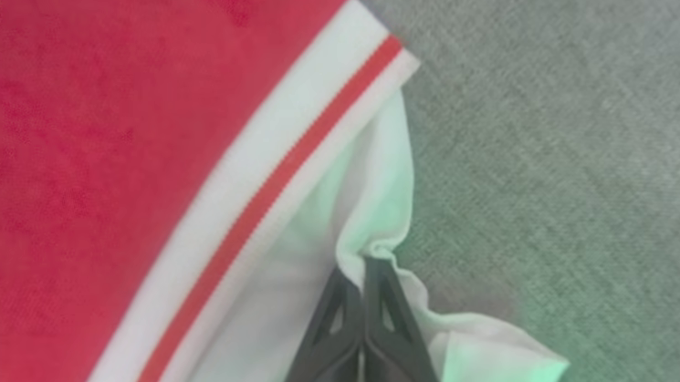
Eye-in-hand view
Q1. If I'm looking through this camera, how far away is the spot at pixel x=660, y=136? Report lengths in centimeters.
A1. 10.9 centimeters

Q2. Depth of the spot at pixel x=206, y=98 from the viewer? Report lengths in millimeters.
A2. 102 millimeters

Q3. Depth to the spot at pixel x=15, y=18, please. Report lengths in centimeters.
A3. 9.9 centimeters

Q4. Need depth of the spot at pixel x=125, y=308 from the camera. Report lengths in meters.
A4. 0.101 meters

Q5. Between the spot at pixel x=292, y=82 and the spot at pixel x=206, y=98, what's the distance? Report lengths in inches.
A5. 0.8 inches

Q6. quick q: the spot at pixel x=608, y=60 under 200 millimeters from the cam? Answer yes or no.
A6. Yes

